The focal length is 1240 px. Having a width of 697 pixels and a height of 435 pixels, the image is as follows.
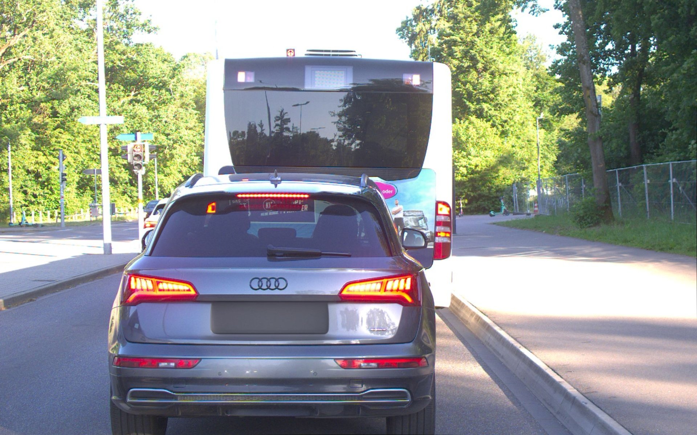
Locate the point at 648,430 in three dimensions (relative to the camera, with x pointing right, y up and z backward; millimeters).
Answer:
(1753, -1253, -7217)

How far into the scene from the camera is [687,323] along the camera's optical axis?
12568 mm

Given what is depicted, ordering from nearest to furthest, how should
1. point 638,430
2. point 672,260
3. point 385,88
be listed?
1. point 638,430
2. point 385,88
3. point 672,260

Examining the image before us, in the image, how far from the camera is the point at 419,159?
12.3m

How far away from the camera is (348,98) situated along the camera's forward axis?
40.4ft

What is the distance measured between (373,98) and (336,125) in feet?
1.54

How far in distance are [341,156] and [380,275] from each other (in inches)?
225

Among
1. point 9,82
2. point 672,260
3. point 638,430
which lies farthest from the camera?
point 9,82

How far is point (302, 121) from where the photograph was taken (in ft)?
40.6

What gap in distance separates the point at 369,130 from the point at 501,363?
2667 mm

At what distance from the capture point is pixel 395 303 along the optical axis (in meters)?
6.65

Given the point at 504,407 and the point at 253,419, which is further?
the point at 504,407

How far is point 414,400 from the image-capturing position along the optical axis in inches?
259

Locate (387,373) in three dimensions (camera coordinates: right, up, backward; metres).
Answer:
(0.22, -0.84, -6.54)

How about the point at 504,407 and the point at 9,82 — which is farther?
the point at 9,82

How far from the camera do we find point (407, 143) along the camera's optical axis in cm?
1229

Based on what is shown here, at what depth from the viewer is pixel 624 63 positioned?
53.3 meters

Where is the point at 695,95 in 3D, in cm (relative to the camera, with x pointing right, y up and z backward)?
(1064, 356, -3786)

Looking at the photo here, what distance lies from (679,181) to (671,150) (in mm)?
5954

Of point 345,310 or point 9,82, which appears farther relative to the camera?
point 9,82

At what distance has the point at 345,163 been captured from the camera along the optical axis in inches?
486

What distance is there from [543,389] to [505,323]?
3.56 meters

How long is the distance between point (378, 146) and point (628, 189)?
109 ft
